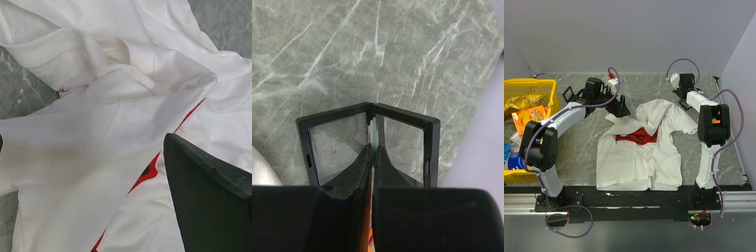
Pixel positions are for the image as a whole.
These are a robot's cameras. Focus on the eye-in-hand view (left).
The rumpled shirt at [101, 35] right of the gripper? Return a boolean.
true
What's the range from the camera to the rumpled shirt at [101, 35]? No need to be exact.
approximately 12 in
